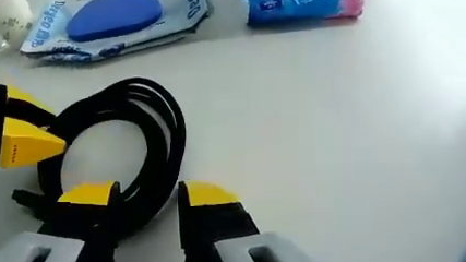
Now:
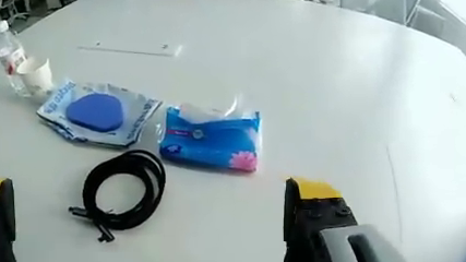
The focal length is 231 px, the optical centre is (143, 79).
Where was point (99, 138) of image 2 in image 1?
[141, 36]
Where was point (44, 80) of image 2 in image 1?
[19, 8]
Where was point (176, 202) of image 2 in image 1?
[317, 73]
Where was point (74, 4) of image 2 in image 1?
out of view
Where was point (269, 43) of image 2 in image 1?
out of view
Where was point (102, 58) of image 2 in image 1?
out of view
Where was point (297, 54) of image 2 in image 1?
out of view
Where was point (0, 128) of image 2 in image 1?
out of view
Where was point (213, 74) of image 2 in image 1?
out of view
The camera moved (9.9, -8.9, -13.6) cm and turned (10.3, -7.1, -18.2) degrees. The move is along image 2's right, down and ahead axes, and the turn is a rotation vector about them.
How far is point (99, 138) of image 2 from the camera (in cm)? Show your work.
In image 1: (141, 36)
Lens distortion: small
With the camera's turn undone = (141, 36) rotated by (-10.3, 7.1, 18.2) degrees = (176, 83)
Parallax in x = 176 - 99 = 77 px
Pixels from centre = 176 - 143 = 33 px
Depth = (focal length * move right - pixels from centre * move ahead) / parallax = (231 * 9.9 - 33 * (-13.6)) / 77 = (2286.9 - (-448.8)) / 77 = 2735.7 / 77 = 35.5 cm
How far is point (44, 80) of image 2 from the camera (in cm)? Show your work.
In image 1: (19, 8)
Lens distortion: too large to triangulate
Estimated depth ≈ 43.3 cm
